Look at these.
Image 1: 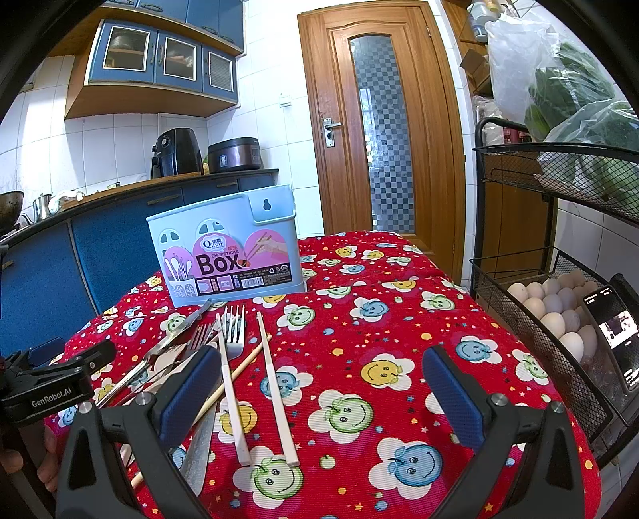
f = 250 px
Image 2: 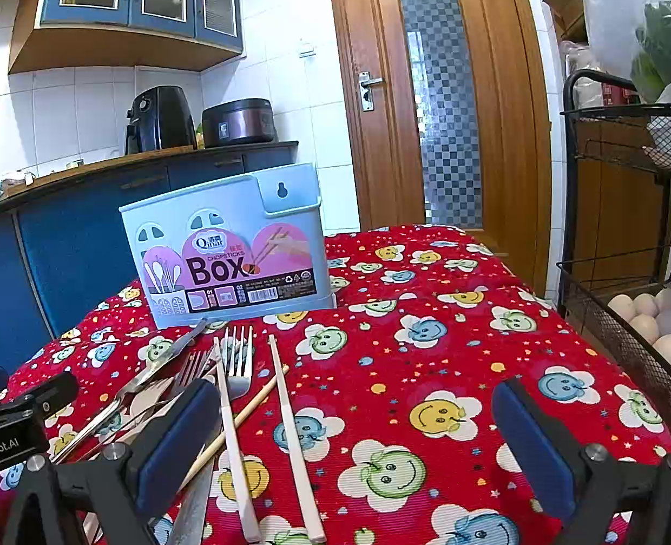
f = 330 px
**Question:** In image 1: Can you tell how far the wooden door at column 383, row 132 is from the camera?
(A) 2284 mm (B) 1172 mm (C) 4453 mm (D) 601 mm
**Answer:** B

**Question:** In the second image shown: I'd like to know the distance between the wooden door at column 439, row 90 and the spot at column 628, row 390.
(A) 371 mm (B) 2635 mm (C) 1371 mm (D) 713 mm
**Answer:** C

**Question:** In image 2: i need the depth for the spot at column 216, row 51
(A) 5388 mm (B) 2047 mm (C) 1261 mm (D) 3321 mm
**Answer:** C

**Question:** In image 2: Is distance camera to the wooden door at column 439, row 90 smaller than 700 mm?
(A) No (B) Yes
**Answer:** A

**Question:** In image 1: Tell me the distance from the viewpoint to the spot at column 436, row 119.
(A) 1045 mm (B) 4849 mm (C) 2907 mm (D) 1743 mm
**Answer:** A

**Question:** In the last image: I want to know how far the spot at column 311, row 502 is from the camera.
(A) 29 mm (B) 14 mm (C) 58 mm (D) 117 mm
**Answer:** D

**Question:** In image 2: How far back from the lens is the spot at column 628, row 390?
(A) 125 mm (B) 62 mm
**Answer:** A

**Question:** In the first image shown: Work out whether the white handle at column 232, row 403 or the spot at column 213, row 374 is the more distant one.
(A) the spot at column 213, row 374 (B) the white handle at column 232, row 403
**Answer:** B

